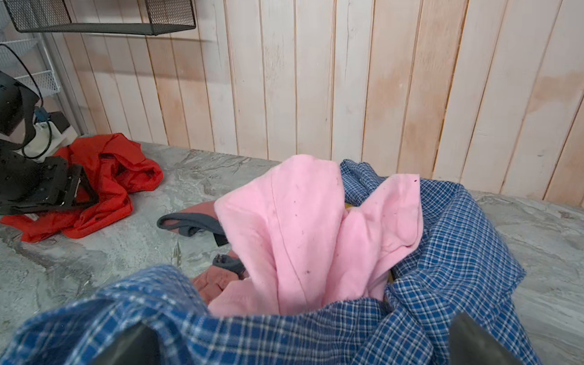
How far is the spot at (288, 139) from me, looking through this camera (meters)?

0.642 m.

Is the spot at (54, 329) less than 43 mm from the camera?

No.

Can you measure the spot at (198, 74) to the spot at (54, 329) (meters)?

0.630 m.

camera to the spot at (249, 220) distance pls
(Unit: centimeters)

23.2 cm.

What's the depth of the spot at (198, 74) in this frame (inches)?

25.4 in.

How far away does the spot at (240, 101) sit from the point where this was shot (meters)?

0.640 m.

